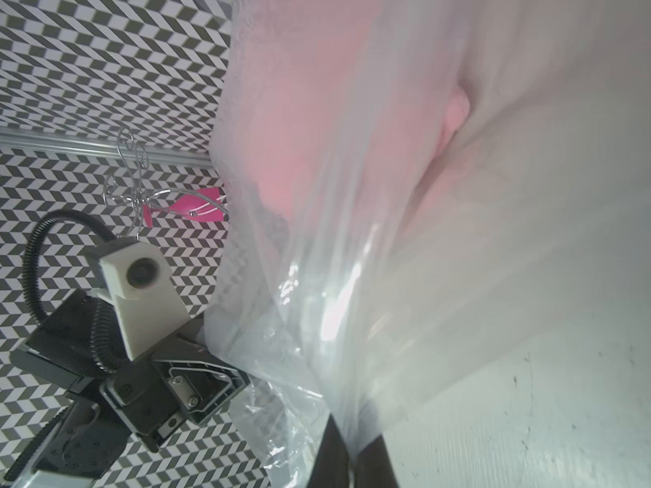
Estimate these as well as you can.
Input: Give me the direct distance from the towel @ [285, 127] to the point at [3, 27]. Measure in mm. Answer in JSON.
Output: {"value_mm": 515}
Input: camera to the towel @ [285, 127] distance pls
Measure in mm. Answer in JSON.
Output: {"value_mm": 218}
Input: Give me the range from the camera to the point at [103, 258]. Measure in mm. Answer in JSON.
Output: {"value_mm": 191}
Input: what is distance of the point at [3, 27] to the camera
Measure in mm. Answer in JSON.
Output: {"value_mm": 390}
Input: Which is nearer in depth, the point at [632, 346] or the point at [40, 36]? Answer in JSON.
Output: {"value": "point at [632, 346]"}
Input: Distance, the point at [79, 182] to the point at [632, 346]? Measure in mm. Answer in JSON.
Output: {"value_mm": 933}
